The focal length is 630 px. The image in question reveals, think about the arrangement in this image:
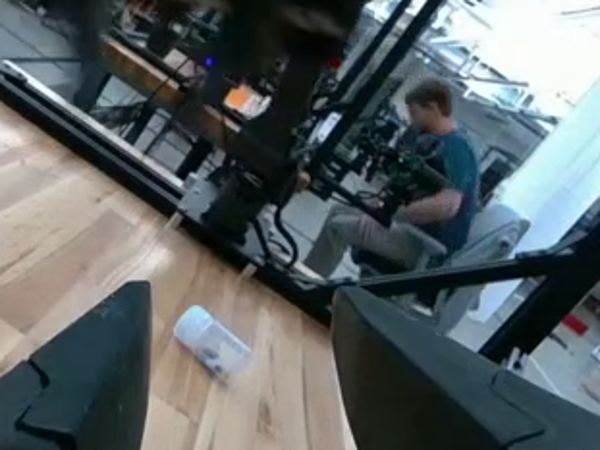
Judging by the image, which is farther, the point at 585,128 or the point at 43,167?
the point at 585,128

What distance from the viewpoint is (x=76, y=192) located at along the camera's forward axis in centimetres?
63.4

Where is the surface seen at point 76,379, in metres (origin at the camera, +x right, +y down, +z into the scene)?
(-0.025, 0.017, 0.068)

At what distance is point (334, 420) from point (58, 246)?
0.956 feet

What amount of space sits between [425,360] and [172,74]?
1.89m

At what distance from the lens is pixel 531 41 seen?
441.0 cm

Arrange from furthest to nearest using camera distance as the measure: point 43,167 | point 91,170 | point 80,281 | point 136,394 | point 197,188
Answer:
point 197,188 → point 91,170 → point 43,167 → point 80,281 → point 136,394

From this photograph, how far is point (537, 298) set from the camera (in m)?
0.77

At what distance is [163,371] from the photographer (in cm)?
46.0

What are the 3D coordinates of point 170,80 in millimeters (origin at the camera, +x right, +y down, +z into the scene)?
(-379, -422, 1780)

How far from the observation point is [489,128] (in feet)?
14.11

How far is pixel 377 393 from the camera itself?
9.1 centimetres

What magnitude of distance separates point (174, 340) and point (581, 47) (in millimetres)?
4474

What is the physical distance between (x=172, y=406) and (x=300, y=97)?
0.37m

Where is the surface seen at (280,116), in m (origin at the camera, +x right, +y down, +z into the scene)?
(-0.024, -0.119, 0.690)

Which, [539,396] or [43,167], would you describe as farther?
[43,167]

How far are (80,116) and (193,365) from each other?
1.477 feet

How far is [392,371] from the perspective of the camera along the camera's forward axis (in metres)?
0.09

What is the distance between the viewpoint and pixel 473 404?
0.07 metres

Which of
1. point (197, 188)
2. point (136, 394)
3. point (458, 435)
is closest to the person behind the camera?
point (458, 435)

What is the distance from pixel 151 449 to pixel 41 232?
0.23 metres

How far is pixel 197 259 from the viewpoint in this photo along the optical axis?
0.70m

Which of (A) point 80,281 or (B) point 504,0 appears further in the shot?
(B) point 504,0
